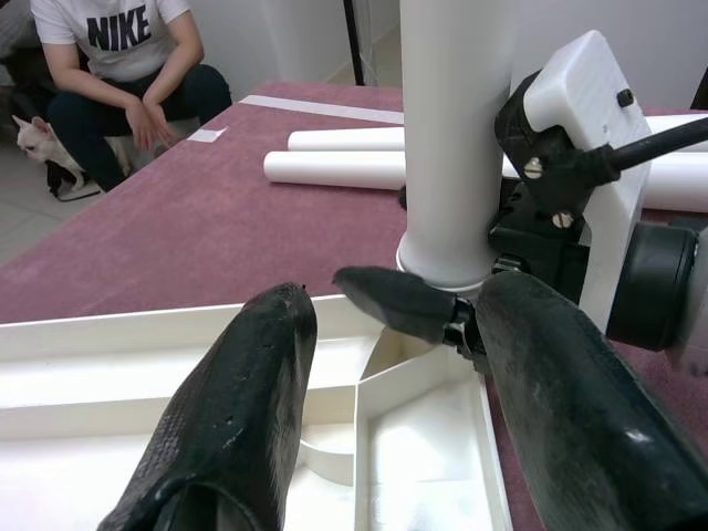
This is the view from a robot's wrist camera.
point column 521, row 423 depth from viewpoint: 3.1 inches
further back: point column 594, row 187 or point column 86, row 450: point column 86, row 450
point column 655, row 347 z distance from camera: 6.0 inches
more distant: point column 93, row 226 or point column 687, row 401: point column 93, row 226
